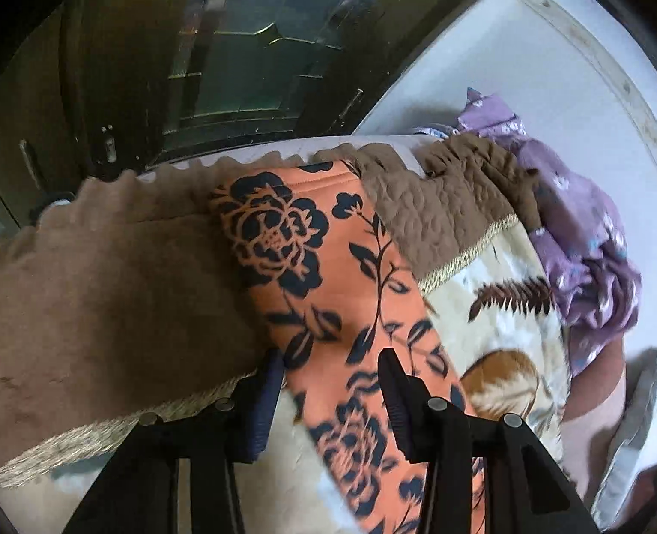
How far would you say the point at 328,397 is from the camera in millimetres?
132

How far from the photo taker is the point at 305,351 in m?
0.136

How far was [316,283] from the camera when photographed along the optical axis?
15.4 centimetres

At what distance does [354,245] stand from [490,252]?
0.216 meters

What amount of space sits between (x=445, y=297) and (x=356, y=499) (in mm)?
181

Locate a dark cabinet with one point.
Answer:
(180,70)

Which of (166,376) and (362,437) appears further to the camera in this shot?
(362,437)

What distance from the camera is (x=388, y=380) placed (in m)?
0.100

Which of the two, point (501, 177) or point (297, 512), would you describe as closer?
point (297, 512)

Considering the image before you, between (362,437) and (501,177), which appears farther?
(501,177)

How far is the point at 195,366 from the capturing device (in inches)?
4.17

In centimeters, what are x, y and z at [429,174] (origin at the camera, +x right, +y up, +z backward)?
(12.3, 11.5, -29.3)

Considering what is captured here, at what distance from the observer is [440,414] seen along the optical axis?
68 millimetres

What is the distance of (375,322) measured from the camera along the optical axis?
16.4 cm

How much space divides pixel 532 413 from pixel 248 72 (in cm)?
77.3

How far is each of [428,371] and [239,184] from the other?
0.185 meters

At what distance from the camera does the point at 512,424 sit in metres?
0.057

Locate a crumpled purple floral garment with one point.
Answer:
[587, 224]

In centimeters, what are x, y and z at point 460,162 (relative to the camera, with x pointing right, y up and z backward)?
(18.0, 14.6, -30.8)
